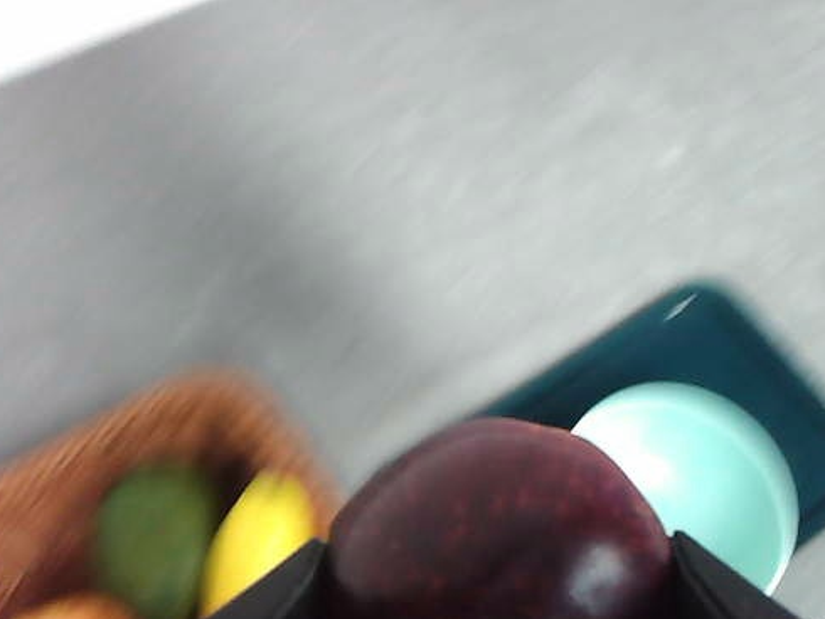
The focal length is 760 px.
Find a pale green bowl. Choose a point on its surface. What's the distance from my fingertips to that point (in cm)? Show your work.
Where the fingertips would meet: pixel (507, 558), depth: about 12.3 cm
Pale green bowl: pixel (702, 461), depth: about 41.8 cm
Forward = object depth - fingertip depth = 41.8 - 12.3 = 29.5 cm
Right of the fingertips: about 10.9 cm
Down from the fingertips: about 1.8 cm
Total distance = sqrt(forward^2 + right^2 + down^2) = sqrt(29.5^2 + 10.9^2 + 1.8^2) = 31.5 cm
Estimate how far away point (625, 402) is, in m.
0.397
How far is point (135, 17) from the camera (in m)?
0.507
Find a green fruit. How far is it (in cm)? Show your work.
Position in the image: (160, 515)
Opposite edges: (133, 608), (171, 465)
Size in pixels = sqrt((171 - 133)^2 + (608 - 465)^2) = 148 px
True size: about 6.5 cm
Distance from the camera = focal length * true size / size in pixels = 760 * 6.5 / 148 = 33.4 cm
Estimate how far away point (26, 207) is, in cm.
46.1
